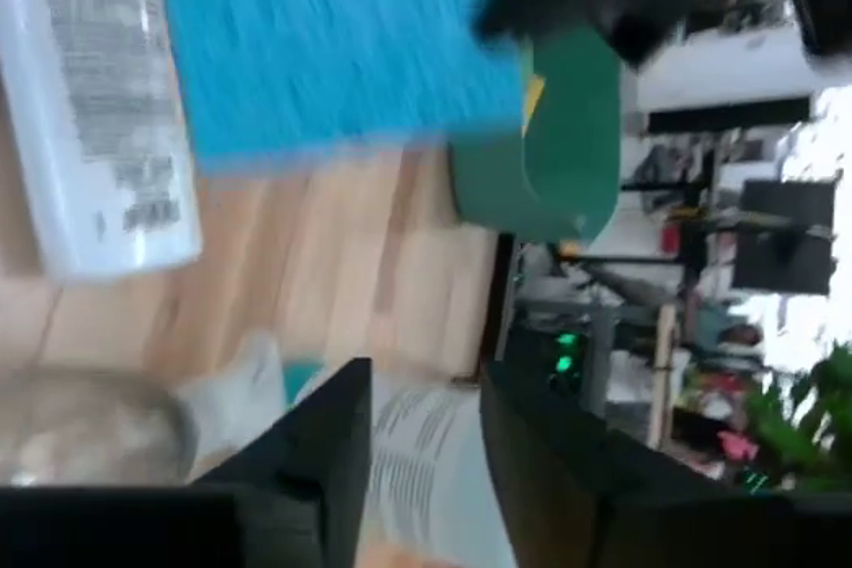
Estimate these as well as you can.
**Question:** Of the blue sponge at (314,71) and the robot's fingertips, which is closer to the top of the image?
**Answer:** The blue sponge at (314,71) is nearer the top of the image than the robot's fingertips.

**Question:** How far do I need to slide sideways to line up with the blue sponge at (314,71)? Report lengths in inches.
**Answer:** 1 in to the left to line up with the blue sponge at (314,71).

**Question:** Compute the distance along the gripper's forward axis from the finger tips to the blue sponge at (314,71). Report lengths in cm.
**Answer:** It's 7 cm.

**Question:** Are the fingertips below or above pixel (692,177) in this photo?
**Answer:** The fingertips appear below pixel (692,177) in the photo.

